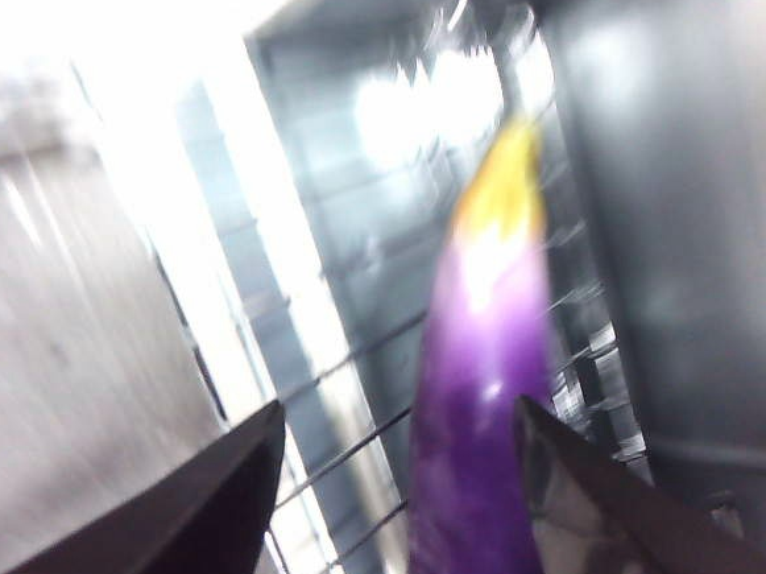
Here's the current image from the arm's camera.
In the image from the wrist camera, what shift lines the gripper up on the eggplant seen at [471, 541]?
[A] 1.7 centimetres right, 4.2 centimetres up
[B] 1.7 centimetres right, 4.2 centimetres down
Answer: B
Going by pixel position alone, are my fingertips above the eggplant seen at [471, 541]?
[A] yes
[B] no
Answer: A
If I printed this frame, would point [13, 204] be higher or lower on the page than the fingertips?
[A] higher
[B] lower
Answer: A
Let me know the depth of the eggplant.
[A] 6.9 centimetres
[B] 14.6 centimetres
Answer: B
